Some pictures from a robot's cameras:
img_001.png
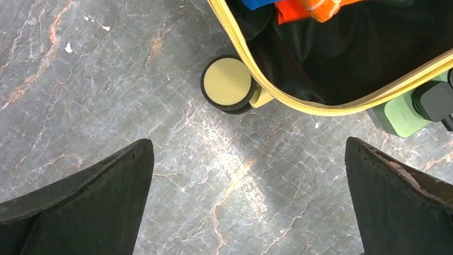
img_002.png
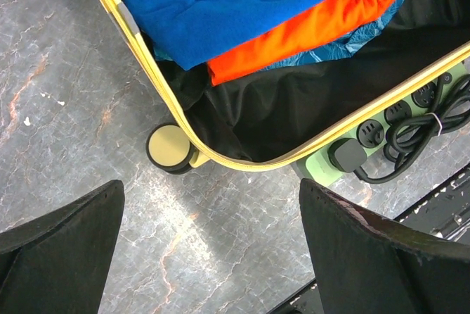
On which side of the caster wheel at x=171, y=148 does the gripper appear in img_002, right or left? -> right
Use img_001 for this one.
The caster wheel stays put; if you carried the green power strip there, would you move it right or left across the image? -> left
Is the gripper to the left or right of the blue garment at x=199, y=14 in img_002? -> right
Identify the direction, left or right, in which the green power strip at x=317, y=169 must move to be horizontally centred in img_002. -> left
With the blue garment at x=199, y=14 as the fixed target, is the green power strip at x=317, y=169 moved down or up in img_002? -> up
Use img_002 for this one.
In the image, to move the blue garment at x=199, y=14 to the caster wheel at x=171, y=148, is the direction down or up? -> down
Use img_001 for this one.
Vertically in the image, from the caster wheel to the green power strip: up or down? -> down
